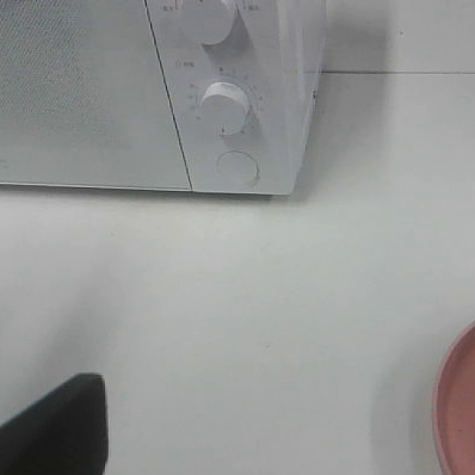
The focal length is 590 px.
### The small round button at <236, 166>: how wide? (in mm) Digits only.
35

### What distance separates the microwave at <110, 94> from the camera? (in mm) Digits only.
472

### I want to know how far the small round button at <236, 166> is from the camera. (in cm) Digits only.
51.2

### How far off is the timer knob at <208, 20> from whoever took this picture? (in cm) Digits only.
40.3

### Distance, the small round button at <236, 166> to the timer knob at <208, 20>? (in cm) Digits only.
13.5

